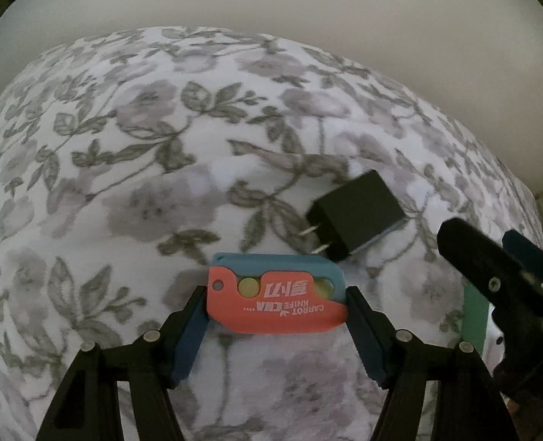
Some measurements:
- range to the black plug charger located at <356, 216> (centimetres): 13
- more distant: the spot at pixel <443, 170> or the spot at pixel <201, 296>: spot at pixel <443, 170>
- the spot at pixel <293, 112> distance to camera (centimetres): 19
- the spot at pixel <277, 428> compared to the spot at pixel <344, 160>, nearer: spot at pixel <277, 428>
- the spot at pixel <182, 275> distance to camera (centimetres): 13
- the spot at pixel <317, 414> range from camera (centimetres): 10
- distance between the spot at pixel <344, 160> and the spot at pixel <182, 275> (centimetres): 13
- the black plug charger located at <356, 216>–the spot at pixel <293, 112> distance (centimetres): 12
